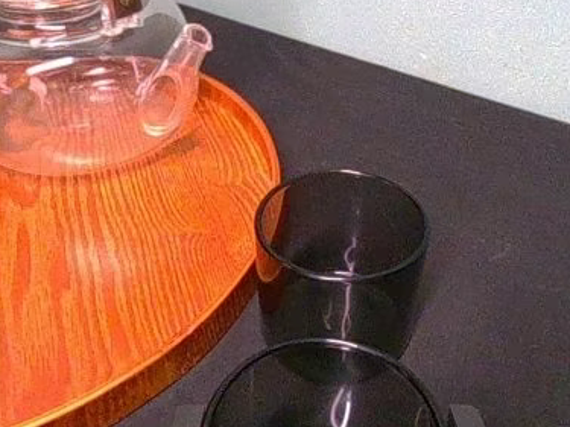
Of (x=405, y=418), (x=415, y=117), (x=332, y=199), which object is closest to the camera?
(x=405, y=418)

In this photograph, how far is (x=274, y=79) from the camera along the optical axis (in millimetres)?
446

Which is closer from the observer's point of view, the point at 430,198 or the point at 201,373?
the point at 201,373

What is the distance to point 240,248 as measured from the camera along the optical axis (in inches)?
11.52

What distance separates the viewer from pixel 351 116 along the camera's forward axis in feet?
1.314

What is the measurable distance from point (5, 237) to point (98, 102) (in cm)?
8.3

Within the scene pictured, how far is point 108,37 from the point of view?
1.016ft

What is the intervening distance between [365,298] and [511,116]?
0.812ft

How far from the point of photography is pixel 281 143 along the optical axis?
37.6cm

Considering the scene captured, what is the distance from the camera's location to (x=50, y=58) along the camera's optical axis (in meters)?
0.305

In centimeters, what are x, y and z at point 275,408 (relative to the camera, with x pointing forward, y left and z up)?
(18.6, 0.3, -6.2)

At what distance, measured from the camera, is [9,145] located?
323 millimetres

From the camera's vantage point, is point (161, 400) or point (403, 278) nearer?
point (403, 278)

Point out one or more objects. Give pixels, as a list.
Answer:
- glass [321, 395]

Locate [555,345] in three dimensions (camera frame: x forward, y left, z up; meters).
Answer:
(0.245, -0.114, -0.056)

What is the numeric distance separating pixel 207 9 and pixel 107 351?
40.0 centimetres

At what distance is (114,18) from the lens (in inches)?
11.79

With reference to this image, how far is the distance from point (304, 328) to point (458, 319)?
7.8cm
